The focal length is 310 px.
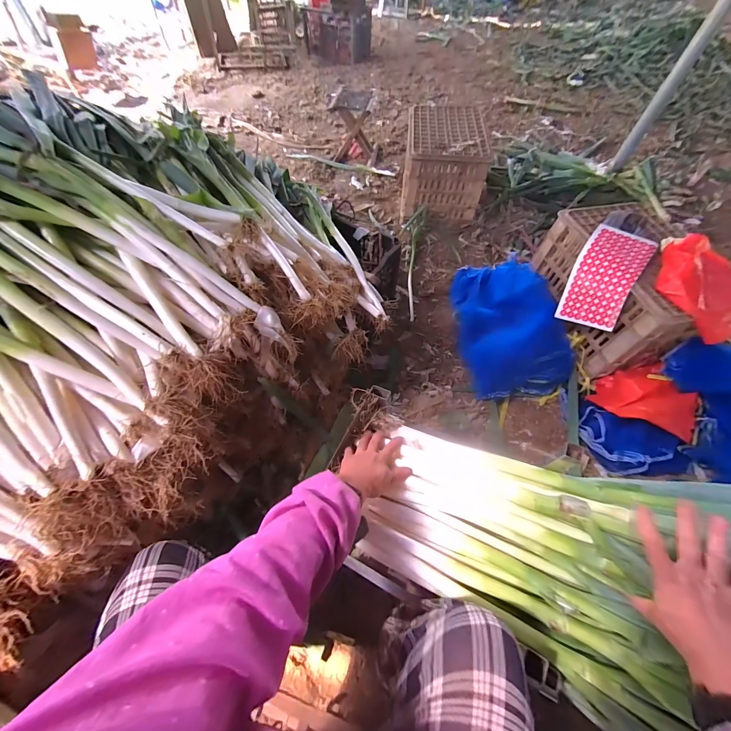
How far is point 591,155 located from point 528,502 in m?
2.238

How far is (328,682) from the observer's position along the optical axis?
0.665 metres

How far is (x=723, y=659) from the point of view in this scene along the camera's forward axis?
0.958 ft

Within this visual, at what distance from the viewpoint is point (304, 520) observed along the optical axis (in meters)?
0.382

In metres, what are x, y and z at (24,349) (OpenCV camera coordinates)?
(-0.578, -0.026, 0.532)

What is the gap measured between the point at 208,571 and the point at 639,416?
0.994 metres

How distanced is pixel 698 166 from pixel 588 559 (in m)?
2.420

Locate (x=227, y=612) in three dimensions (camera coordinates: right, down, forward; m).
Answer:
(-0.117, 0.211, 0.267)

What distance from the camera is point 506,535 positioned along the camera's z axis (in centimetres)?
52.3

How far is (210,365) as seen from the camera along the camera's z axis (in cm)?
56.1

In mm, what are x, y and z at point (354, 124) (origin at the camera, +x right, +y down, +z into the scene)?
(-56, -1233, 1603)

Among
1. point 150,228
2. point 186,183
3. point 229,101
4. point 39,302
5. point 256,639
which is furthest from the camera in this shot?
point 229,101

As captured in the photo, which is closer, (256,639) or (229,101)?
(256,639)

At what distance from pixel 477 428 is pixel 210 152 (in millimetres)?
1029

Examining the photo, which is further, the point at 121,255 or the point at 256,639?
the point at 121,255

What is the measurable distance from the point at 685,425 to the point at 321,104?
251.9cm

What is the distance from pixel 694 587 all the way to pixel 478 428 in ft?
1.941

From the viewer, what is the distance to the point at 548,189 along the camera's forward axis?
4.947 ft

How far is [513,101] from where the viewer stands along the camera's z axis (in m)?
2.151

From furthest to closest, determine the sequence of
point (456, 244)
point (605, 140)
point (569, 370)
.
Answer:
1. point (605, 140)
2. point (456, 244)
3. point (569, 370)

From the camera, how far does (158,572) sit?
0.374 m

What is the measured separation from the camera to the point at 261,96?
2.159 m

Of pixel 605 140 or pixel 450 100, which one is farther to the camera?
pixel 450 100
